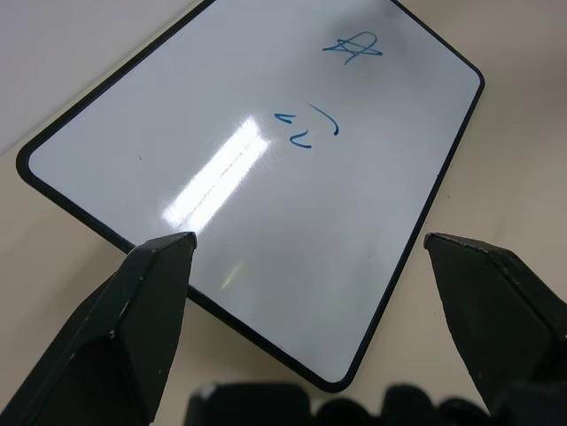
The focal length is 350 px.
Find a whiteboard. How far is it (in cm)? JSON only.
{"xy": [288, 130], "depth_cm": 21.3}
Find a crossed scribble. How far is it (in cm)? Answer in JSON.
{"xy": [347, 46], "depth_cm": 25.5}
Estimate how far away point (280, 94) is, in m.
0.22
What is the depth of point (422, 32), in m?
0.29
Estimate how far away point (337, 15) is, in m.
0.26
